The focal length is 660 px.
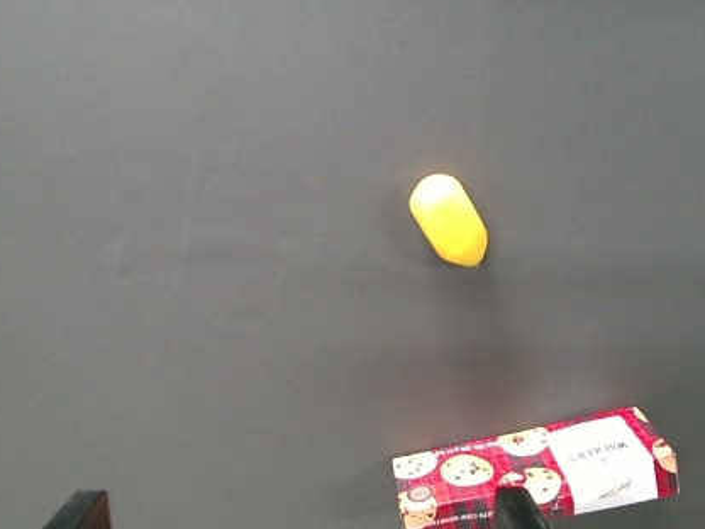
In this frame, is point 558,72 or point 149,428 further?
point 149,428

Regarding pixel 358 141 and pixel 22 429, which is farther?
pixel 22 429

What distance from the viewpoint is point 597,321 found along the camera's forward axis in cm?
60.3

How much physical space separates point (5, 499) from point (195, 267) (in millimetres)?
308

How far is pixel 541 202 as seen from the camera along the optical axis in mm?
581

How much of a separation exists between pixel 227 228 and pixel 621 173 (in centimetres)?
34.8

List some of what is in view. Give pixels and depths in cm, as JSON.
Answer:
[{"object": "box", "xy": [536, 475], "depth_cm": 59.1}]

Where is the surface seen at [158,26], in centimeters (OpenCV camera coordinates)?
(-16.1, -19.7, 54.6)

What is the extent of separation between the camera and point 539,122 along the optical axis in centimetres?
56.7

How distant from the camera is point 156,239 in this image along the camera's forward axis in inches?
23.03

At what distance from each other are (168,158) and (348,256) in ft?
0.585

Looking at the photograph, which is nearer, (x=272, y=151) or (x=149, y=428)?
(x=272, y=151)

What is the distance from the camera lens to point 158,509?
25.21 inches

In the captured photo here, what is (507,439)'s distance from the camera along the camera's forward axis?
610 mm

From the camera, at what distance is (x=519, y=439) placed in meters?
0.606

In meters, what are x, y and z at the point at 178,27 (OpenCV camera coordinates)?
(-0.144, -0.196, 0.547)

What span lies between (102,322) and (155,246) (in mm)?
89

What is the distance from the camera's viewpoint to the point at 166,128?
56.4cm
